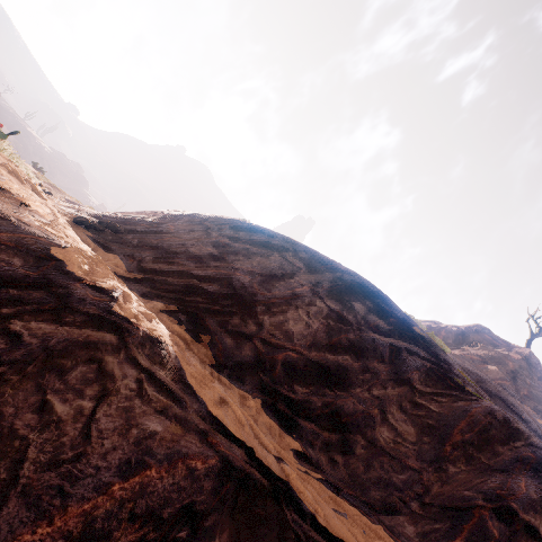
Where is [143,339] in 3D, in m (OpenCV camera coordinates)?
(-0.71, 0.38, 2.02)

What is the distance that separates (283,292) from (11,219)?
3.27 meters

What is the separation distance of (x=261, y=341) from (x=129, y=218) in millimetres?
3553

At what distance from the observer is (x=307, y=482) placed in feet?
8.06

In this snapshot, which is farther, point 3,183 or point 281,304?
point 281,304

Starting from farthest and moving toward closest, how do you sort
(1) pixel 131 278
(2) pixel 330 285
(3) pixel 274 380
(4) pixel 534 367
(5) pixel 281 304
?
(4) pixel 534 367
(2) pixel 330 285
(5) pixel 281 304
(1) pixel 131 278
(3) pixel 274 380

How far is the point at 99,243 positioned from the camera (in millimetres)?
4721

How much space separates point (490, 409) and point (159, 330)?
372cm

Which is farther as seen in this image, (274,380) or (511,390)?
(511,390)

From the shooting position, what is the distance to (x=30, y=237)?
2.25 metres

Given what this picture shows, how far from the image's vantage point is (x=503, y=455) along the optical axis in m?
3.41

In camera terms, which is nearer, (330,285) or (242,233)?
(330,285)

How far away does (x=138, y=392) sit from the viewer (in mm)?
1713

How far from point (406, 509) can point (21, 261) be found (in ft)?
10.3

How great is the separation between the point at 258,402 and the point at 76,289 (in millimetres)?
1801

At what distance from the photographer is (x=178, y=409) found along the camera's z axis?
177 centimetres

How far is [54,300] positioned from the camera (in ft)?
6.23

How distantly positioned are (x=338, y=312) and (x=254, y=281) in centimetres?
124

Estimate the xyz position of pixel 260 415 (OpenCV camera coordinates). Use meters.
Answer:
(-0.08, 1.19, 2.99)

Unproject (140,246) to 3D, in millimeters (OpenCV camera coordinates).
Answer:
(-1858, -352, 5164)

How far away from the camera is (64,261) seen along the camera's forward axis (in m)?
2.19

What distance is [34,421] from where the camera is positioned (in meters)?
1.44

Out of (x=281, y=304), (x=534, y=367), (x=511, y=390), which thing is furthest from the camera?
(x=534, y=367)
